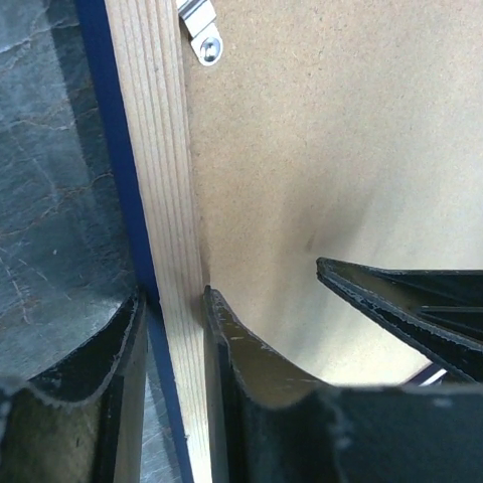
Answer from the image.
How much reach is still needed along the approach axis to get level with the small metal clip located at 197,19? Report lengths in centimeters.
Around 2.1 cm
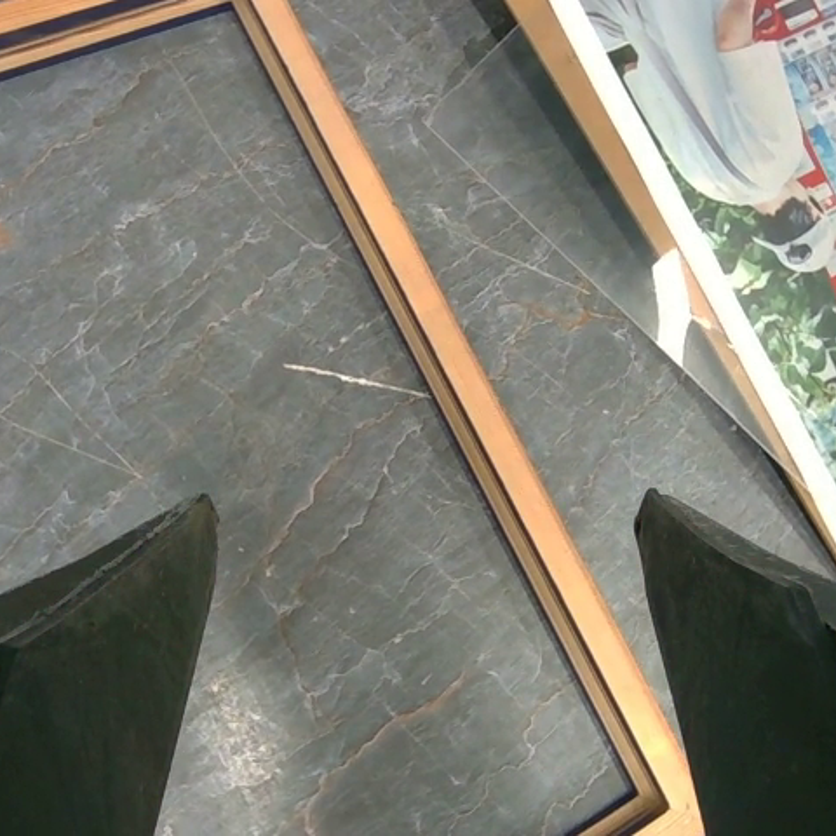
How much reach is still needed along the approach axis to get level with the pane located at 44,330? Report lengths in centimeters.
Around 14.7 cm
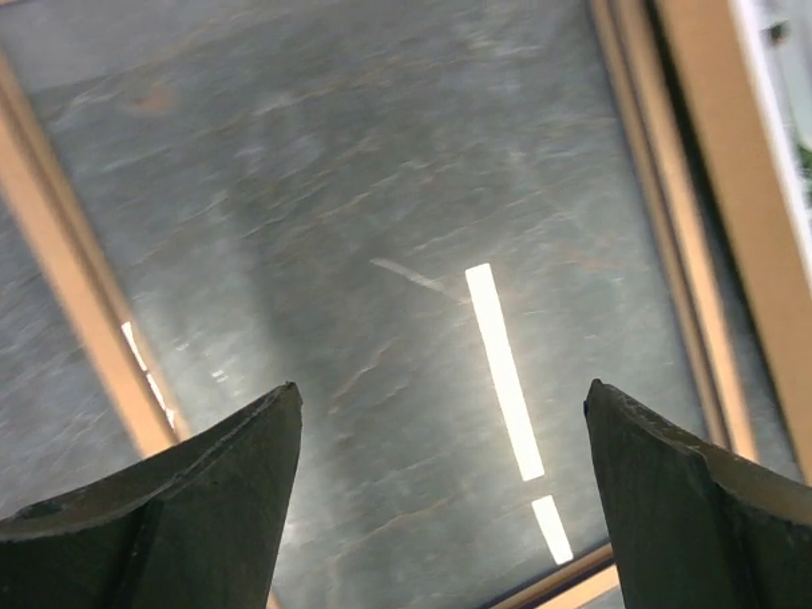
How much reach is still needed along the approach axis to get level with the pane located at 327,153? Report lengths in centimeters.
Around 18.4 cm
